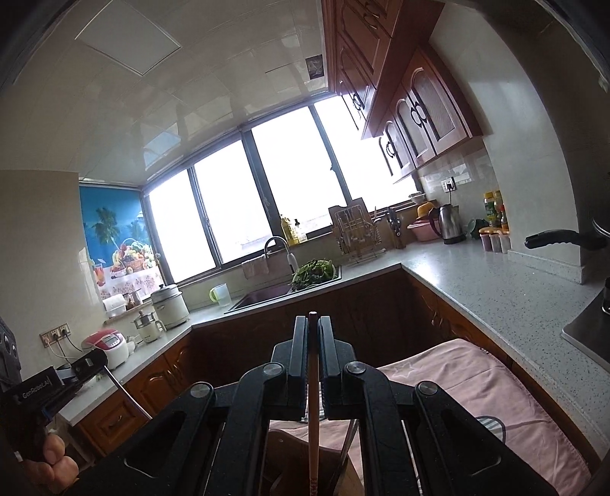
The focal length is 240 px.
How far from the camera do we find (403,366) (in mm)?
494

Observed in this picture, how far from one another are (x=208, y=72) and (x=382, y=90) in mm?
1043

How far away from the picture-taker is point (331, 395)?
0.224ft

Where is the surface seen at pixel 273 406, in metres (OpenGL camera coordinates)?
(-0.012, -0.046, -0.065)

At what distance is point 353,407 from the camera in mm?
64

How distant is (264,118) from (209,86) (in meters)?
0.783

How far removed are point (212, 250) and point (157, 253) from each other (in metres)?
0.702

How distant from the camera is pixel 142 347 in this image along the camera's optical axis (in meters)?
1.206

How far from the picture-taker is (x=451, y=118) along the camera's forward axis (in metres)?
0.620

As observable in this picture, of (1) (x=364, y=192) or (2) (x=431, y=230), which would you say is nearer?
(2) (x=431, y=230)

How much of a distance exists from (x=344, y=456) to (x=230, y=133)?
2.394m

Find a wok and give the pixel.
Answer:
[564, 237]

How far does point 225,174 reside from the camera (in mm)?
2050

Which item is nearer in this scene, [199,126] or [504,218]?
[504,218]

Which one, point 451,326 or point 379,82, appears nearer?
point 451,326

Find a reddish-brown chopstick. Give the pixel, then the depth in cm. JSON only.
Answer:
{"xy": [312, 411], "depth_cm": 9.9}

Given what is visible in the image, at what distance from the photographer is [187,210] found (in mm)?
2133

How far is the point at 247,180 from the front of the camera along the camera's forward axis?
203.5 cm

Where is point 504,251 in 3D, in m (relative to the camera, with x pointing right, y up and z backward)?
(0.780, 0.043, -0.705)
